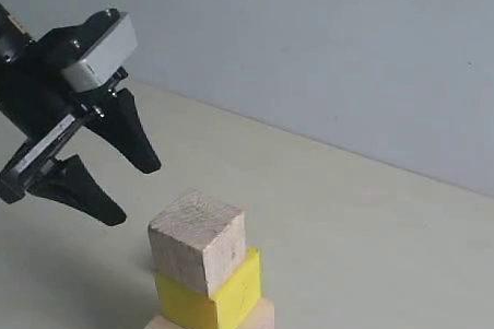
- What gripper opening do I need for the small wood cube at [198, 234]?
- roughly 7 centimeters
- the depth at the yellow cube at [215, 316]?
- roughly 41 centimeters
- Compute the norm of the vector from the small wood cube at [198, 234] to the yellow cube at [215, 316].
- roughly 7 centimeters
